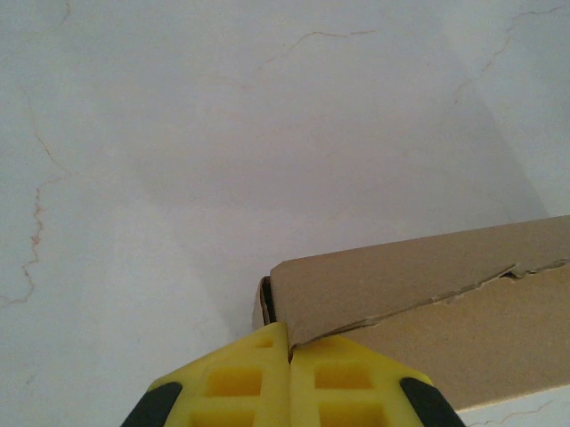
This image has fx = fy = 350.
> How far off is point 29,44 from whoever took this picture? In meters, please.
0.304 m.
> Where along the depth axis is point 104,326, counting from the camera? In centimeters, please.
25.0 cm.
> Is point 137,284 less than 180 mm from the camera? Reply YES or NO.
NO.
